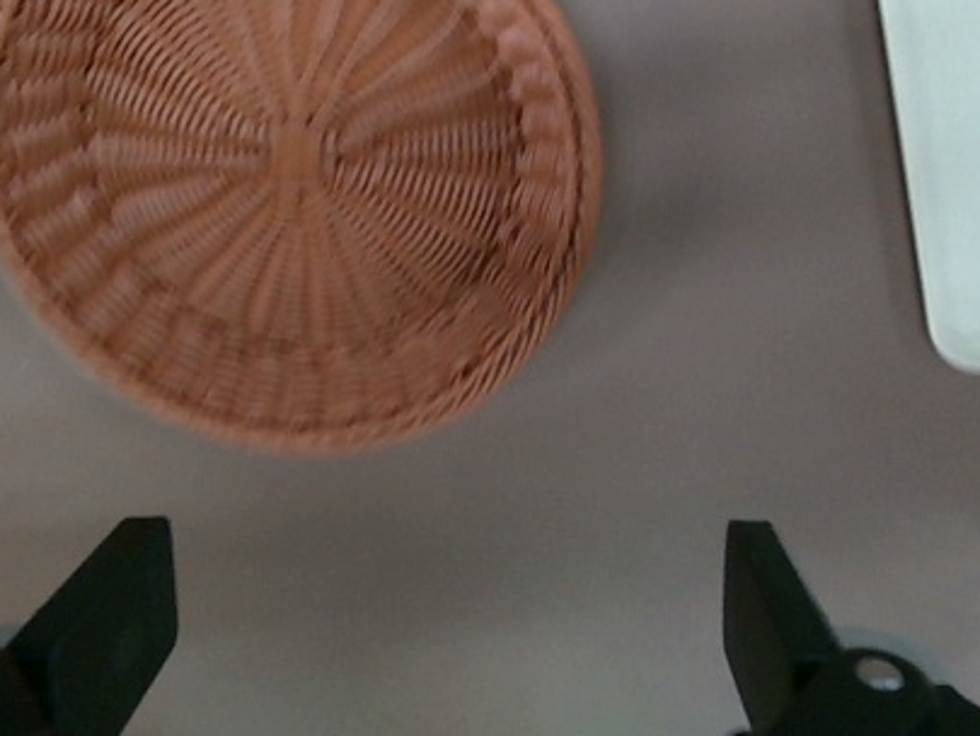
Vertically, in the gripper's view, how far is the basket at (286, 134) from the jaws' center line (millimeters)? Answer: up 50 millimeters
Does the basket appear on the left or right relative to the tool tip? Answer: left
How far does the arm still need to advance before the fingertips are even with the basket (millimeters)? Answer: 319 millimeters
